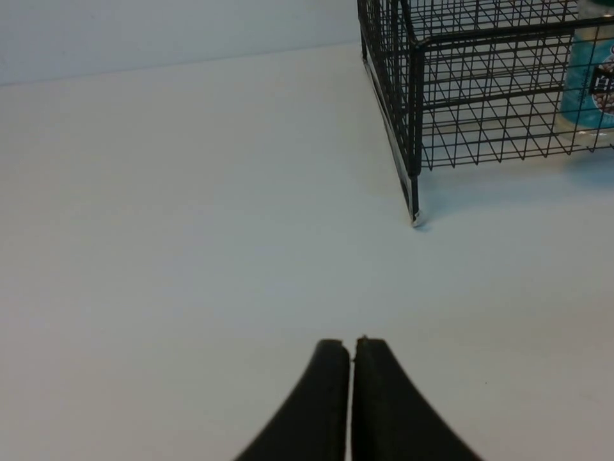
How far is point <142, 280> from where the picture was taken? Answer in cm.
Roughly 34.1 cm from the viewpoint.

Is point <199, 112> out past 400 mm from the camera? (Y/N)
Y.

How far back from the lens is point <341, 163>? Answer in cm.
Looks like 40.9 cm.

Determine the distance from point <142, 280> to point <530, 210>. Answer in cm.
roughly 23.7 cm

